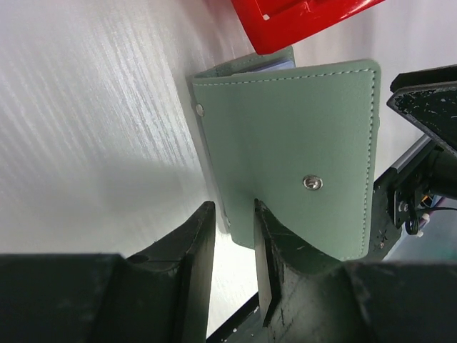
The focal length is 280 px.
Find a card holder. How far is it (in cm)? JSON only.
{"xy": [280, 128], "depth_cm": 12.2}
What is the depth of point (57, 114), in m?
0.109
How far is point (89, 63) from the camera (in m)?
0.112
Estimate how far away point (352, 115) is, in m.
0.105
